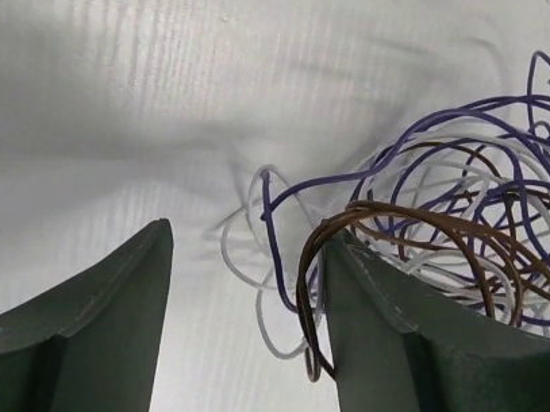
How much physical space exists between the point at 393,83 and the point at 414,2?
31 mm

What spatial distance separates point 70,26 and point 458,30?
0.489ft

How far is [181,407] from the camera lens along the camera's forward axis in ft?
0.679

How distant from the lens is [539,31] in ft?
0.772

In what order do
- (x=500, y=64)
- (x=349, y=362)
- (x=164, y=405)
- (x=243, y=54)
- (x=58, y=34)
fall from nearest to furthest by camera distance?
1. (x=349, y=362)
2. (x=58, y=34)
3. (x=243, y=54)
4. (x=164, y=405)
5. (x=500, y=64)

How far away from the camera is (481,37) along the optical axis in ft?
0.717

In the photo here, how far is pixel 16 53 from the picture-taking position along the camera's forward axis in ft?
0.446

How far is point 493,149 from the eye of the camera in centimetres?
24.1

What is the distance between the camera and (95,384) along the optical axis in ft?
0.263

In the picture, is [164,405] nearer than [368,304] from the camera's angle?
No

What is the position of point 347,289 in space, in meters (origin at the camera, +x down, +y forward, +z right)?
(0.017, 0.110, 0.015)

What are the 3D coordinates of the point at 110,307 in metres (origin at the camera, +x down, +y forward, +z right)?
(0.017, 0.088, -0.027)

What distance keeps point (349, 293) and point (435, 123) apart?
129mm

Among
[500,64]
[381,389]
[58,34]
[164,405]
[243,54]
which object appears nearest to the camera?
[381,389]

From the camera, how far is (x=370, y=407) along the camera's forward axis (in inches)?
3.63

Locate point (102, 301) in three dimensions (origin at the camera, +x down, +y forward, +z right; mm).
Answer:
(16, 88, -29)

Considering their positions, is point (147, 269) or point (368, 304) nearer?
point (368, 304)

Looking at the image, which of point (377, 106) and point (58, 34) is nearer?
point (58, 34)

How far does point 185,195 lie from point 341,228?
62 millimetres

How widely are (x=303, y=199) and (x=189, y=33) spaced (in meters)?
0.076

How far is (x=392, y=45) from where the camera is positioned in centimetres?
19.7

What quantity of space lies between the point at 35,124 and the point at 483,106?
179mm

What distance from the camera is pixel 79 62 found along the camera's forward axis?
145 mm
